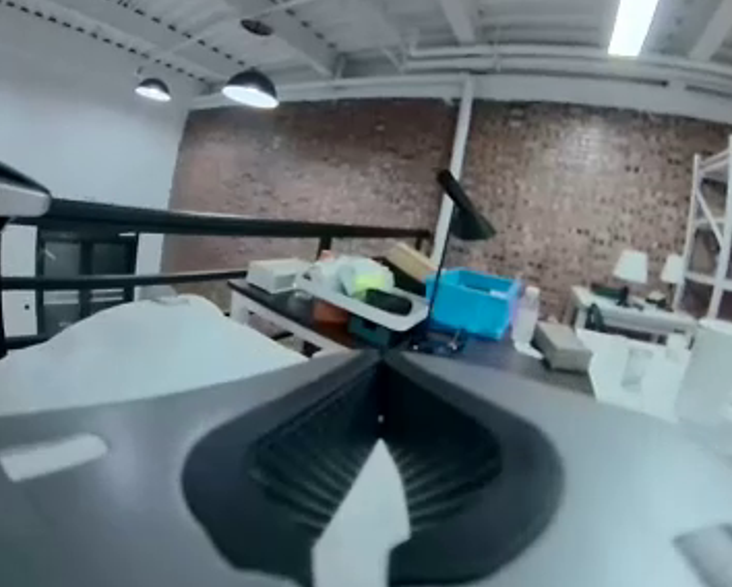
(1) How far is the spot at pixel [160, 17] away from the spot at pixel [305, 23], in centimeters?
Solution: 205.0 cm
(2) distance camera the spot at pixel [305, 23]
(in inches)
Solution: 100.1 in
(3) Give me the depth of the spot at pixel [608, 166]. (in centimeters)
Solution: 204.3 cm
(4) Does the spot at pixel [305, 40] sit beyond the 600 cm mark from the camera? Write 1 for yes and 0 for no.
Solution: 0
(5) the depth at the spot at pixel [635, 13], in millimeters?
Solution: 822 mm
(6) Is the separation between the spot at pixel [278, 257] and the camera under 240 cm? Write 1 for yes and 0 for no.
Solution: 0
